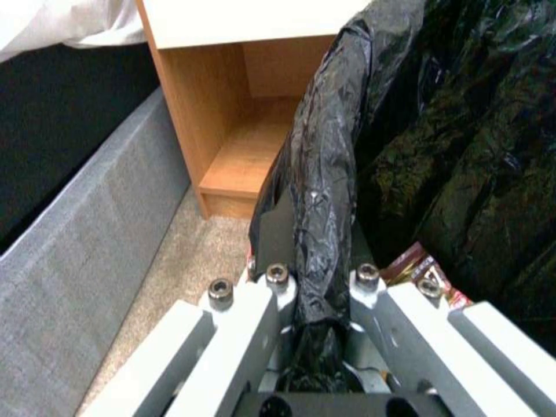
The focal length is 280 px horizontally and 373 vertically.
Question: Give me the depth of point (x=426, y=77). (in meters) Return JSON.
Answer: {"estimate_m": 0.156}

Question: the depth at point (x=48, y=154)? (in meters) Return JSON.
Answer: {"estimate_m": 0.409}

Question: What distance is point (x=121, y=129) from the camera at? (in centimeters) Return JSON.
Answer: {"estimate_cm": 52.6}

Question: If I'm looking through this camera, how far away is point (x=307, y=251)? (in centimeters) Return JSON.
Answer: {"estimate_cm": 9.3}

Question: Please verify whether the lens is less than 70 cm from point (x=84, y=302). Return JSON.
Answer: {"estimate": true}

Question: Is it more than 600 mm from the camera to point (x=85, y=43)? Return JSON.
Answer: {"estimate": false}

